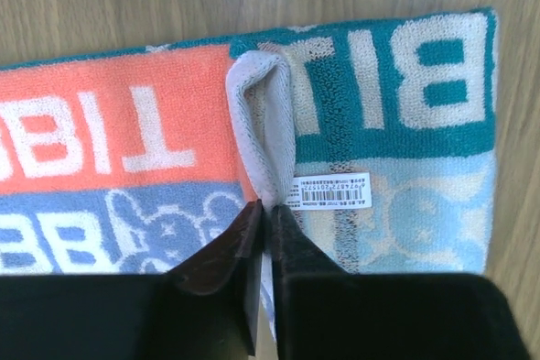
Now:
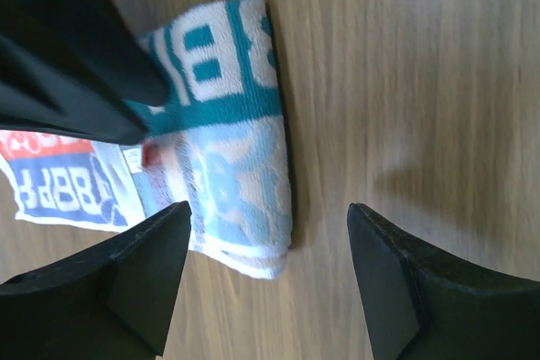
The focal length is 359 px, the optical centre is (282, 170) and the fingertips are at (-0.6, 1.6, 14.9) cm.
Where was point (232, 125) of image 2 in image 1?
[467, 158]
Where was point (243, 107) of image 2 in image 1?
[482, 138]
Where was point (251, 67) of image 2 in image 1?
[492, 93]
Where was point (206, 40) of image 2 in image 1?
[454, 57]
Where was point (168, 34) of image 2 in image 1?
[386, 41]
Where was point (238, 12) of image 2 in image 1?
[491, 29]
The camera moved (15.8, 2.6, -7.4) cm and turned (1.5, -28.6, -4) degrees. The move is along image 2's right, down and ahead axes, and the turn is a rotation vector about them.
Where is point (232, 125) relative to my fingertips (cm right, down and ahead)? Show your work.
Same point in image 1: (467, 158)
Lens distortion: small
Without the rotation = (467, 158) rotated by (-1.5, 28.6, 4) degrees = (812, 193)
Disparity in x = 812 - 232 = 580 px
Pixels from centre = 812 - 282 = 530 px
Depth = (focal length * move right - pixels from centre * move ahead) / disparity = (359 * 15.8 - 530 * (-7.4)) / 580 = (5672.2 - (-3922)) / 580 = 9594.2 / 580 = 16.5 cm
Right of the camera = (x - centre x) * depth / focal length = (232 - 282) * 16.5 / 359 = -2.3 cm
Down from the camera = (y - centre y) * depth / focal length = (125 - 170) * 16.5 / 359 = -2.1 cm
From the fingertips = (right, down, depth) - fingertips = (-2.3, -2.1, 16.5) - (-0.6, 1.6, 14.9) = (-1.7, -3.7, 1.6) cm
Between the fingers? no
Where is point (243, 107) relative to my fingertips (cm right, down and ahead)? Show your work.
Same point in image 1: (482, 138)
Lens distortion: small
Without the rotation = (482, 138) rotated by (-1.5, 28.6, 4) degrees = (852, 162)
Disparity in x = 852 - 243 = 609 px
Pixels from centre = 852 - 282 = 570 px
Depth = (focal length * move right - pixels from centre * move ahead) / disparity = (359 * 15.8 - 570 * (-7.4)) / 609 = (5672.2 - (-4218)) / 609 = 9890.2 / 609 = 16.2 cm
Right of the camera = (x - centre x) * depth / focal length = (243 - 282) * 16.2 / 359 = -1.8 cm
Down from the camera = (y - centre y) * depth / focal length = (107 - 170) * 16.2 / 359 = -2.8 cm
From the fingertips = (right, down, depth) - fingertips = (-1.8, -2.8, 16.2) - (-0.6, 1.6, 14.9) = (-1.2, -4.4, 1.3) cm
Between the fingers? no
